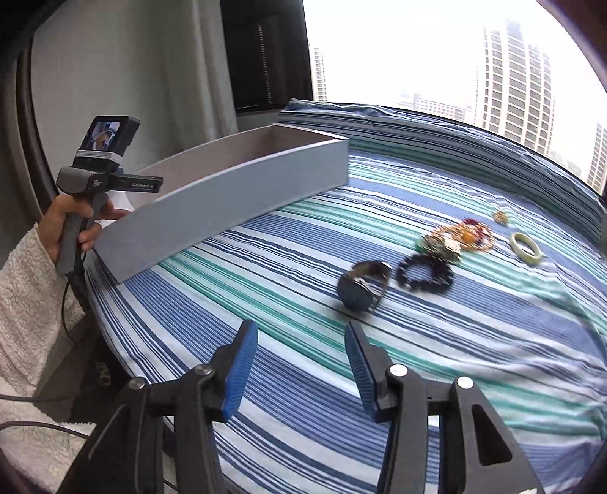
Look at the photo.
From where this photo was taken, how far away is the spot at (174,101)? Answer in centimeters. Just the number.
76.5

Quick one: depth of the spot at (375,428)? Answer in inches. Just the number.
5.9

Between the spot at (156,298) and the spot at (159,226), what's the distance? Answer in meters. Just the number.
0.108

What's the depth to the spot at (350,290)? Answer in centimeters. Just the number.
23.0

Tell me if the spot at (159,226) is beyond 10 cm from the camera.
Yep.

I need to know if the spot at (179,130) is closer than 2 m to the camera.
Yep.

